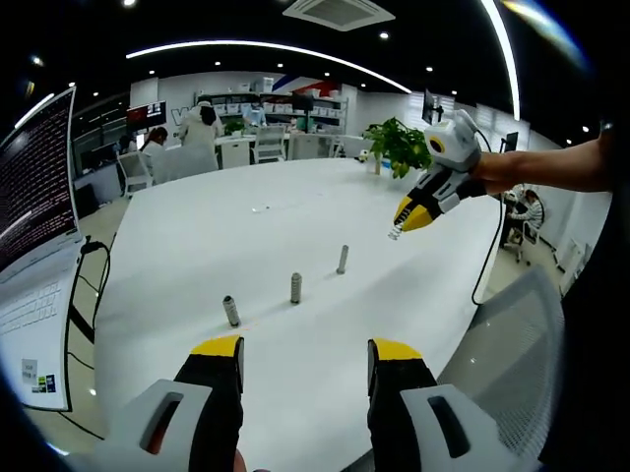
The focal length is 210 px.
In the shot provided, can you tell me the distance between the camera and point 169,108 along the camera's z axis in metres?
3.681

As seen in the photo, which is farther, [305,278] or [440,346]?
[305,278]

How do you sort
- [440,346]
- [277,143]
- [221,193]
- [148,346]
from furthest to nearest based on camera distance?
1. [277,143]
2. [221,193]
3. [440,346]
4. [148,346]

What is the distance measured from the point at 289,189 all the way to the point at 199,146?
2.661 ft

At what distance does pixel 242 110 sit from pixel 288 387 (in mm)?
5825

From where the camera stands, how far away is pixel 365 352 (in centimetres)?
25.1

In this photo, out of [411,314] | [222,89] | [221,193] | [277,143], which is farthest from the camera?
[222,89]

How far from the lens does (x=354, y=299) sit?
0.334 m

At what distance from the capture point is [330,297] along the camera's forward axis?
0.335 meters

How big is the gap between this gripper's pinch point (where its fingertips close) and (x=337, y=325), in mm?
187

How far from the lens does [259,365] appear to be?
0.227 metres

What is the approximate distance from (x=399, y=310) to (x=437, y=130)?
0.286 metres

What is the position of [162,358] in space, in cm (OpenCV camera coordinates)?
(-20.5, 15.7, 20.3)

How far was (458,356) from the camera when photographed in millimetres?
231

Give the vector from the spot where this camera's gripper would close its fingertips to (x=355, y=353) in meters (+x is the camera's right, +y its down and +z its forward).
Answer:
(0.058, 0.088, 0.135)

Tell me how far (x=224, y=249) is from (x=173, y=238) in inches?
6.43

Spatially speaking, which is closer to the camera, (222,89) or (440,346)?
(440,346)

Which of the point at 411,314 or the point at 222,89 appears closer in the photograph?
the point at 411,314

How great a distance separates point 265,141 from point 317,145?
2.838 ft

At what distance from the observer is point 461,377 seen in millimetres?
199

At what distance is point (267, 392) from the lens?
7.75 inches

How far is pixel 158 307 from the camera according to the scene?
27.3 cm

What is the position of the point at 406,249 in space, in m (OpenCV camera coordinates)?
(0.236, 0.009, 0.473)

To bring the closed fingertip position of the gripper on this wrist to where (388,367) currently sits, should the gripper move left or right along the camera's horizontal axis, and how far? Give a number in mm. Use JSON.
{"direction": "right", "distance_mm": 31}

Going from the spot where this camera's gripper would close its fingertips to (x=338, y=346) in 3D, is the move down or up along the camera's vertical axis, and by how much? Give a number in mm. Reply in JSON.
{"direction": "down", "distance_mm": 80}

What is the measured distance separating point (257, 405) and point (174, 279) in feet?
0.902

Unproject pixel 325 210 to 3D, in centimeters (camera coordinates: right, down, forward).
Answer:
(4.6, -10.4, 61.8)
